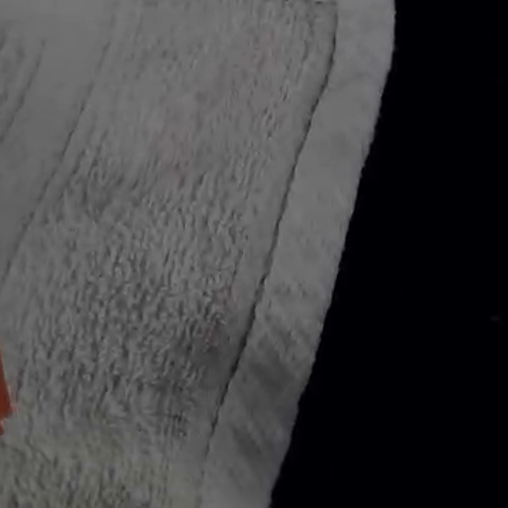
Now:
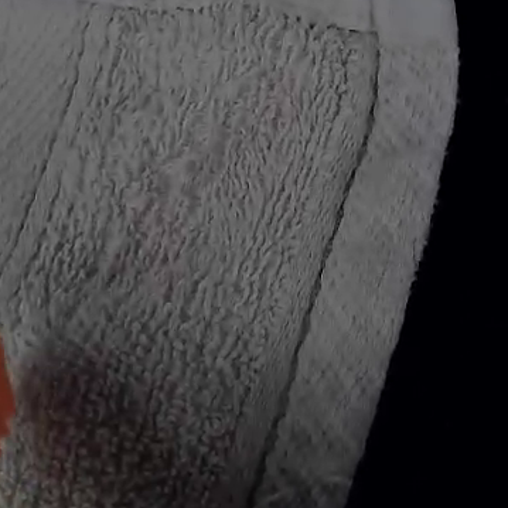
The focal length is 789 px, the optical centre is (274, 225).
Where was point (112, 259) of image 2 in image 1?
[136, 170]
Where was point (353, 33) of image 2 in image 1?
[318, 4]
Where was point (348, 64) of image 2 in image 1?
[314, 24]
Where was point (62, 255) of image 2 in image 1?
[97, 169]
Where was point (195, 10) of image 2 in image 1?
out of view
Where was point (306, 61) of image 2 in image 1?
[282, 22]
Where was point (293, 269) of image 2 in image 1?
[272, 171]
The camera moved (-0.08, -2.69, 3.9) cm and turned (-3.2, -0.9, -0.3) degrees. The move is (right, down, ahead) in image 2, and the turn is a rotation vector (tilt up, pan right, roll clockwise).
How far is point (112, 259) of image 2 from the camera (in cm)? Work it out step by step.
Match in image 1: (136, 170)
Lens distortion: small
With the camera's turn undone = (136, 170) rotated by (3.2, 0.9, 0.3) degrees = (148, 125)
Disparity in y = 125 − 259 = -134 px
Pixels from centre = 125 − 225 = -100 px
Depth = (focal length × move down − pixels from centre × move ahead) / disparity = (789 × (-2.69) − (-100) × 3.9) / (-134) = (-2122.41 − (-390)) / (-134) = -1732.41 / (-134) = 12.9 cm
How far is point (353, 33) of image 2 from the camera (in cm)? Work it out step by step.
Match in image 1: (318, 4)
Lens distortion: too large to triangulate
Depth by eye ≈ 12.8 cm
